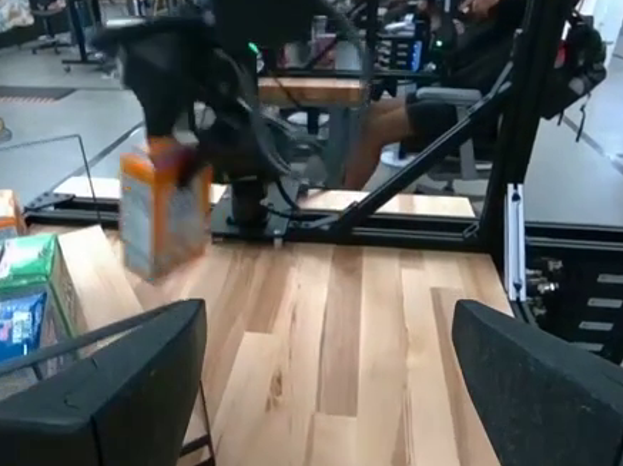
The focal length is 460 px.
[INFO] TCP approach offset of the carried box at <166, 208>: 28.7 centimeters
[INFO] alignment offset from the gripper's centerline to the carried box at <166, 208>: 12.1 centimeters to the left / 5.4 centimeters down
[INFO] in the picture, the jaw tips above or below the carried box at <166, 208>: below
